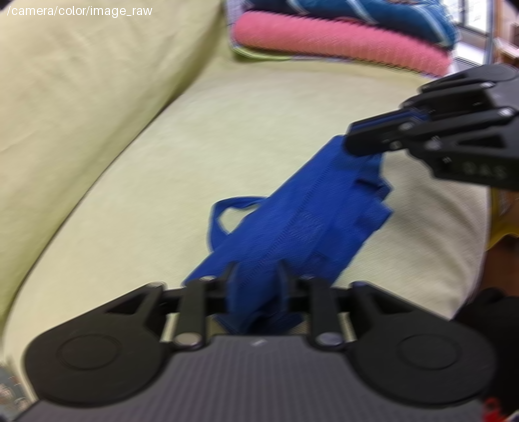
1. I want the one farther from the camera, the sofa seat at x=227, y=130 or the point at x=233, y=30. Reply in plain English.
The more distant is the point at x=233, y=30.
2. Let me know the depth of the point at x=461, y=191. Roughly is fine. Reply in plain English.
19 cm, roughly.
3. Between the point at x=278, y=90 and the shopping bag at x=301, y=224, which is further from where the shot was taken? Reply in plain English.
The point at x=278, y=90 sits farther back.
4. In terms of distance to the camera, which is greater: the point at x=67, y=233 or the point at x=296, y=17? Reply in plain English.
Farther: the point at x=296, y=17
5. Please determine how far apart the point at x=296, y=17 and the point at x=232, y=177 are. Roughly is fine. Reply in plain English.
I get 42 cm.
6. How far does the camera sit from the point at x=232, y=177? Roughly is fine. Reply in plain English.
Maybe 27 cm.
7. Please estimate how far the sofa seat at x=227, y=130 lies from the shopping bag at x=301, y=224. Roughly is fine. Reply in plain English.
About 22 cm apart.
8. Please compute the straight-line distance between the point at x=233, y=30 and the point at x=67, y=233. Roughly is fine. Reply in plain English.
About 55 cm apart.
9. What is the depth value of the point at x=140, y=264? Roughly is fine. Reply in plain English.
It's 23 cm away.
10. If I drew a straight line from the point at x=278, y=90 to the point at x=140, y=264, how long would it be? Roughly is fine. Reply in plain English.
33 cm or so.
